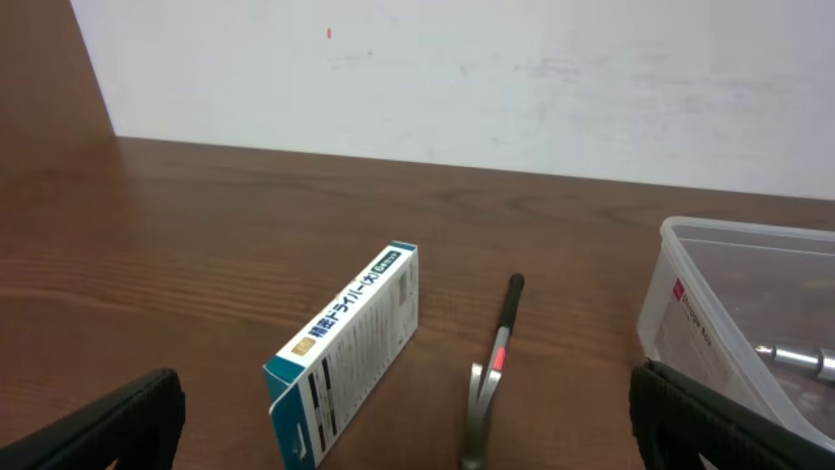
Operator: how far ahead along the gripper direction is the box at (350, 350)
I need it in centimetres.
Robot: 12.0 centimetres from the fingertips.
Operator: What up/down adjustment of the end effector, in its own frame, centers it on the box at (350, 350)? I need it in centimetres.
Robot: Move 9.5 centimetres down.
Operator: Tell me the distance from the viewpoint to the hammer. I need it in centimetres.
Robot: Close to 31.7 centimetres.
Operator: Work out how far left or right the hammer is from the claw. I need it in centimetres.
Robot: Looks like 6.2 centimetres to the right.
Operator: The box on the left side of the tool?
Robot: yep
